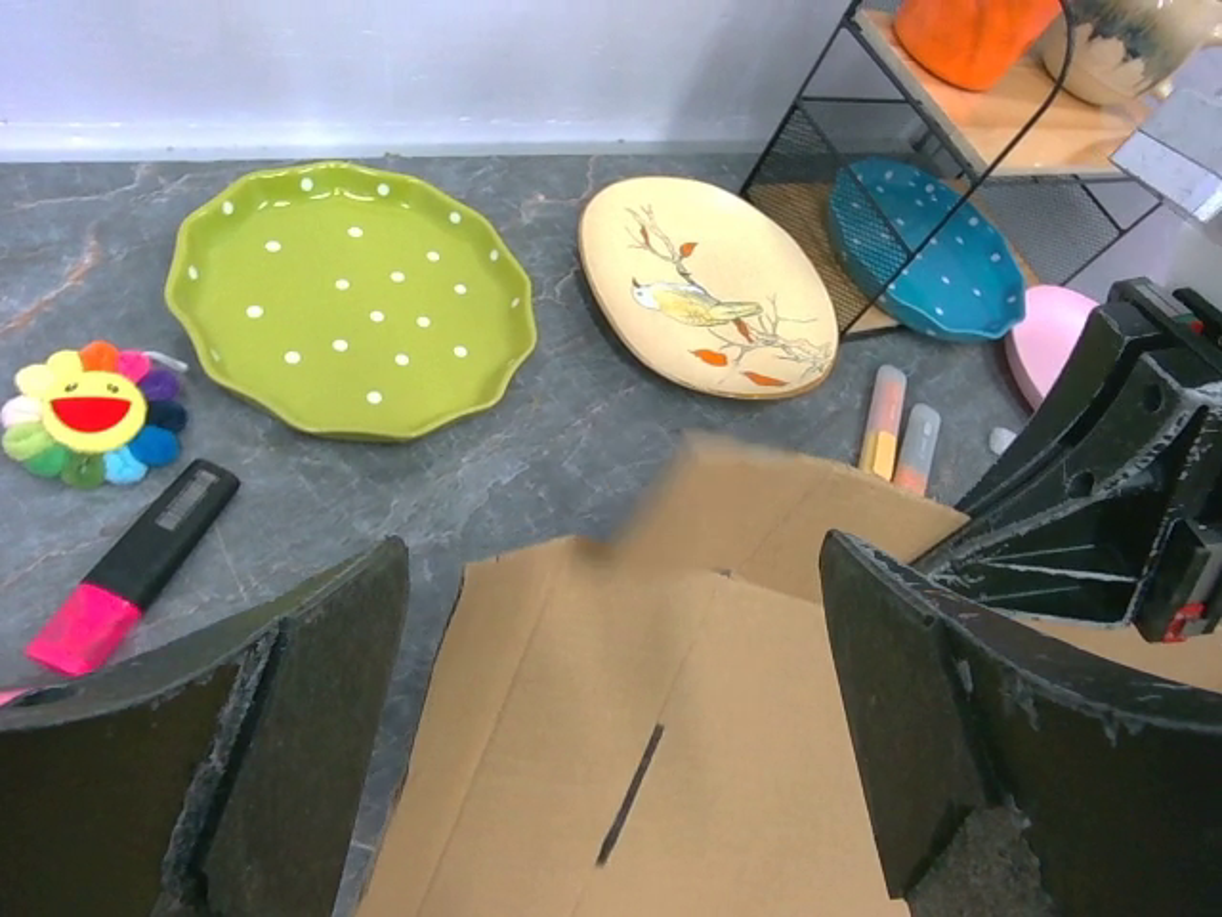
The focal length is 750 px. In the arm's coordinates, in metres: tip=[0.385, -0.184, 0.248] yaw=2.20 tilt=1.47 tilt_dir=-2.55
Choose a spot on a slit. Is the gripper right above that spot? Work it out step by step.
Slit: at (655, 740)
Going straight down, the gripper lands at: (498, 703)
Offset right in the image ≈ 0.059 m
Offset up in the image ≈ -0.004 m
Image right, in the arm's axes = (cos(yaw), sin(yaw)) = (cos(2.20), sin(2.20)) = (-0.589, 0.808)
Image up, in the arm's axes = (-sin(yaw), cos(yaw)) = (-0.808, -0.589)
Move = offset right × image right + offset up × image up = 0.059 × (-0.589, 0.808) + (-0.004) × (-0.808, -0.589) = (-0.032, 0.050) m
New position = tip + move = (0.385, -0.184) + (-0.032, 0.050) = (0.353, -0.134) m
Distance to move = √((-0.032)² + 0.050²) = 0.059 m
Lined up (within 0.02 m)? 0.059 ≥ 0.02, so no
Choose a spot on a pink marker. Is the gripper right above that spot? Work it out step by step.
Pink marker: at (128, 577)
Going straight down, the gripper lands at: (498, 703)
Offset right in the image ≈ -0.142 m
Offset up in the image ≈ 0.065 m
Image right, in the arm's axes = (cos(yaw), sin(yaw)) = (cos(2.20), sin(2.20)) = (-0.589, 0.808)
Image up, in the arm's axes = (-sin(yaw), cos(yaw)) = (-0.808, -0.589)
Move = offset right × image right + offset up × image up = -0.142 × (-0.589, 0.808) + 0.065 × (-0.808, -0.589) = (0.031, -0.153) m
New position = tip + move = (0.385, -0.184) + (0.031, -0.153) = (0.416, -0.337) m
Distance to move = √(0.031² + (-0.153)²) = 0.156 m
Lined up (within 0.02 m)? 0.156 ≥ 0.02, so no
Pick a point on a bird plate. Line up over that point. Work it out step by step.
Bird plate: at (701, 285)
Going straight down, the gripper lands at: (498, 703)
Offset right in the image ≈ 0.139 m
Offset up in the image ≈ 0.338 m
Image right, in the arm's axes = (cos(yaw), sin(yaw)) = (cos(2.20), sin(2.20)) = (-0.589, 0.808)
Image up, in the arm's axes = (-sin(yaw), cos(yaw)) = (-0.808, -0.589)
Move = offset right × image right + offset up × image up = 0.139 × (-0.589, 0.808) + 0.338 × (-0.808, -0.589) = (-0.355, -0.087) m
New position = tip + move = (0.385, -0.184) + (-0.355, -0.087) = (0.030, -0.271) m
Distance to move = √((-0.355)² + (-0.087)²) = 0.366 m
Lined up before the move (within 0.02 m)? 0.366 ≥ 0.02, so no
